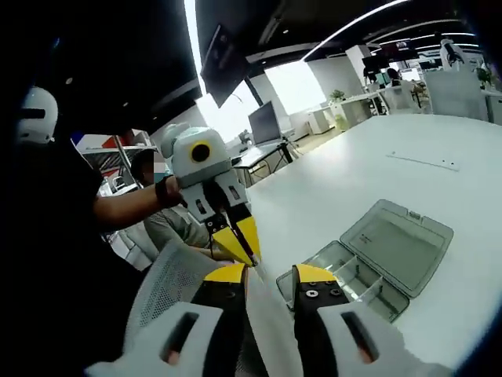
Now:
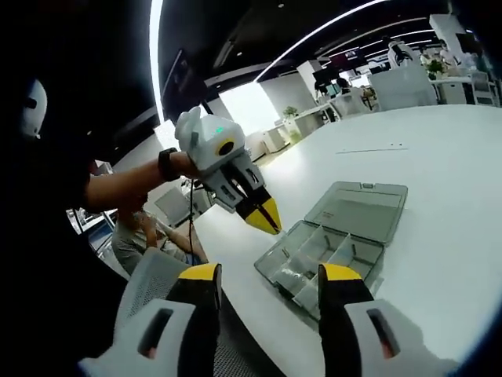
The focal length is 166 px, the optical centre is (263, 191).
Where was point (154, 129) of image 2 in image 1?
[195, 101]
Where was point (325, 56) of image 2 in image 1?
[374, 42]
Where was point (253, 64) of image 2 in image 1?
[300, 43]
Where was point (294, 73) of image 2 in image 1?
[343, 56]
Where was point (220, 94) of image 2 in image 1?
[266, 70]
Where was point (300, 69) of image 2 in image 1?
[349, 53]
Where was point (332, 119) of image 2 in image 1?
[380, 110]
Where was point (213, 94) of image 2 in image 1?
[257, 70]
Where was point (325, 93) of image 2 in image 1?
[374, 80]
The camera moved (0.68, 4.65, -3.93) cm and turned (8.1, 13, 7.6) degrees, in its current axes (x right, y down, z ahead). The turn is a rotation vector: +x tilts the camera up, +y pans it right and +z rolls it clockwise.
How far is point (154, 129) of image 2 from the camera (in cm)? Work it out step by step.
In image 1: (195, 101)
Lens distortion: too large to triangulate
Depth ≈ 343.4 cm
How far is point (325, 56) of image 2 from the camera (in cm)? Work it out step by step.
In image 1: (374, 42)
Lens distortion: too large to triangulate
Depth ≈ 464.4 cm
